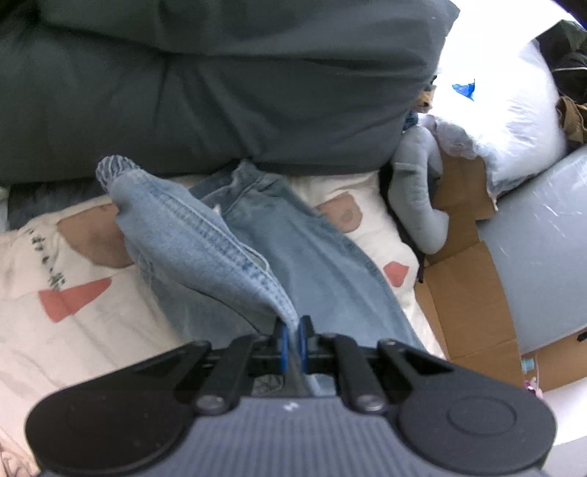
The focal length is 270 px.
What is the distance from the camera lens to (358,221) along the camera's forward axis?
1.675 feet

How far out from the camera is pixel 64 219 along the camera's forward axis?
0.249 m

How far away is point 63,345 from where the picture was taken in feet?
0.666

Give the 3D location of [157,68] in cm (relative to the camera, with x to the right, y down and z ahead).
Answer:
(-14.7, -21.2, 21.8)

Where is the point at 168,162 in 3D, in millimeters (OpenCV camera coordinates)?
(-168, -135, 330)

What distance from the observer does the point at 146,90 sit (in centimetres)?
22.7

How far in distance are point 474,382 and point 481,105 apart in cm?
79.6

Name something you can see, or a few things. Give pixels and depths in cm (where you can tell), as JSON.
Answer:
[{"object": "dark grey pillow", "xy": [219, 91], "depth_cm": 27.4}, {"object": "jeans", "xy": [206, 241]}]

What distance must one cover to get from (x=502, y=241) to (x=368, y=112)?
1.832ft

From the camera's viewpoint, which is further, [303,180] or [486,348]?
[486,348]

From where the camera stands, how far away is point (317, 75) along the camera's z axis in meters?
0.305

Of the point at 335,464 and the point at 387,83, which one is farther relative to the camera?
the point at 387,83

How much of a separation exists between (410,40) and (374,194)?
34.8 centimetres

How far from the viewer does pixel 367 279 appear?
19.25 inches

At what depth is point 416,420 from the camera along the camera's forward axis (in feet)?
0.170

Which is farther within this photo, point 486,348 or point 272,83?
point 486,348

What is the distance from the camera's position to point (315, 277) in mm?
421

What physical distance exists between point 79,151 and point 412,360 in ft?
1.169
